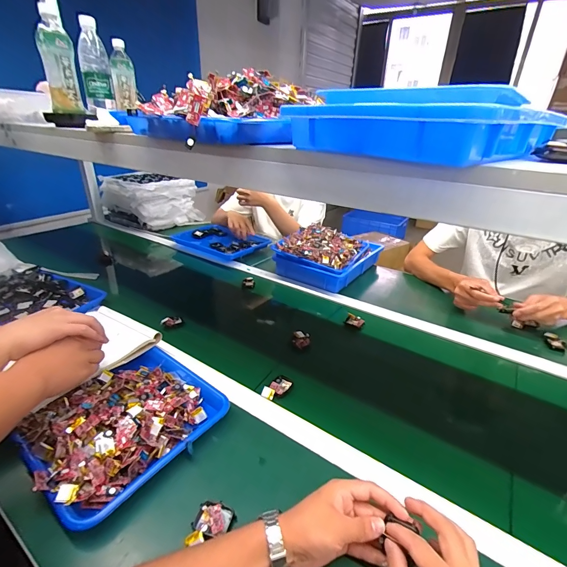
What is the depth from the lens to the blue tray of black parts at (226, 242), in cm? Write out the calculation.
Edge pixels: (171, 237), (270, 243)
Physical size parallel to the image plane ≈ 39.1 cm
Size in the image = √((270 - 171)² + (243 - 237)²) = 99 px
Focal length ≈ 320 px
Depth = focal length × physical size / size in the image = 320 × 39.1 / 99 = 126.4 cm
